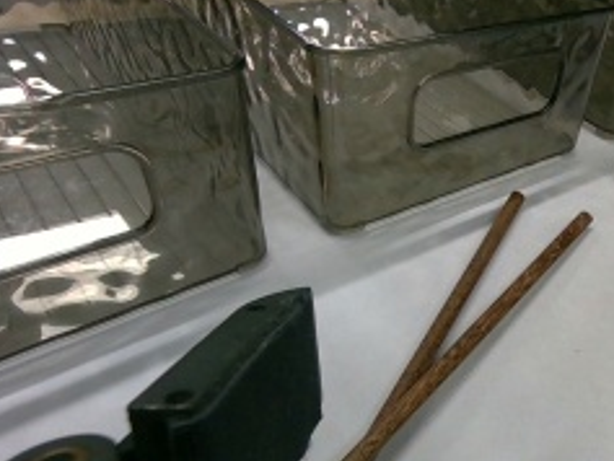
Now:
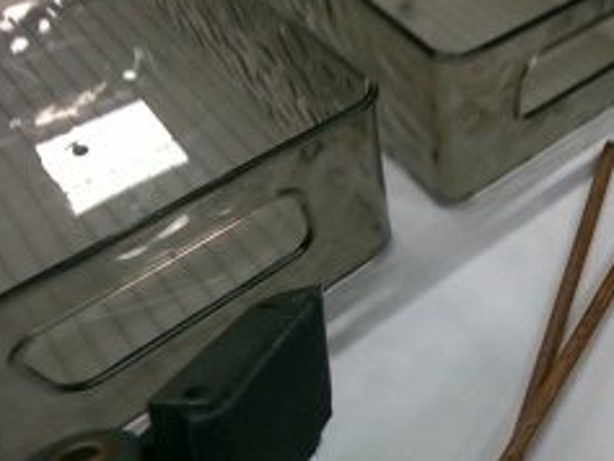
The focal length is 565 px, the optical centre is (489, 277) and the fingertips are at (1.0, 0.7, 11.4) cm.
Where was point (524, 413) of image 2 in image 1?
[371, 431]
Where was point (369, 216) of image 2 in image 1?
[239, 223]
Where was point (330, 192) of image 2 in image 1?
[182, 168]
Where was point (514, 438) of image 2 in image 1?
[349, 455]
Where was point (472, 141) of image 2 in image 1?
[360, 158]
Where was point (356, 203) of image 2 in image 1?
[217, 195]
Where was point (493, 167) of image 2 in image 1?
[387, 199]
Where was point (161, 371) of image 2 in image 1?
out of view
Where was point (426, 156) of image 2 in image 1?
[314, 176]
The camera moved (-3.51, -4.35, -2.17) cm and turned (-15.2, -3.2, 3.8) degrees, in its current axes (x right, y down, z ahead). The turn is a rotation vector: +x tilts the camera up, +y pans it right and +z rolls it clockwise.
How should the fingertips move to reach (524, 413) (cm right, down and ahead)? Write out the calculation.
Same point in image 1: (371, 431)
Lens distortion: small
Corrected for the turn = (371, 431) rotated by (15.2, 3.2, -3.8) degrees = (413, 283)
Disparity in y = 283 - 413 = -130 px
Pixels from centre = 283 - 277 = 6 px
Depth = (focal length × move down - pixels from centre × move ahead) / disparity = (565 × (-4.35) - 6 × (-2.17)) / (-130) = (-2457.75 - (-13.02)) / (-130) = -2444.73 / (-130) = 18.8 cm
Right of the camera = (x - centre x) × depth / focal length = (524 - 489) × 18.8 / 565 = 1.2 cm
Down from the camera = (y - centre y) × depth / focal length = (413 - 277) × 18.8 / 565 = 4.5 cm
Offset = (right, down, depth) - fingertips = (1.2, 4.5, 18.8) - (1.0, 0.7, 11.4) = (0.2, 3.8, 7.4) cm
Would closing now pinch that exact spot? no
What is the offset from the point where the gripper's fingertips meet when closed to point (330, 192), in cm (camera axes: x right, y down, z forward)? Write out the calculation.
Same point in image 1: (182, 168)
Lens distortion: small
Corrected for the turn = (182, 168) rotated by (15.2, 3.2, -3.8) degrees = (186, 28)
Disparity in y = 28 - 192 = -164 px
Pixels from centre = 28 - 277 = -249 px
Depth = (focal length × move down - pixels from centre × move ahead) / disparity = (565 × (-4.35) - (-249) × (-2.17)) / (-164) = (-2457.75 - 540.33) / (-164) = -2998.08 / (-164) = 18.3 cm
Right of the camera = (x - centre x) × depth / focal length = (330 - 489) × 18.3 / 565 = -5.1 cm
Down from the camera = (y - centre y) × depth / focal length = (192 - 277) × 18.3 / 565 = -2.8 cm
Offset = (right, down, depth) - fingertips = (-5.1, -2.8, 18.3) - (1.0, 0.7, 11.4) = (-6.1, -3.5, 6.9) cm
Would closing now pinch that exact spot? no
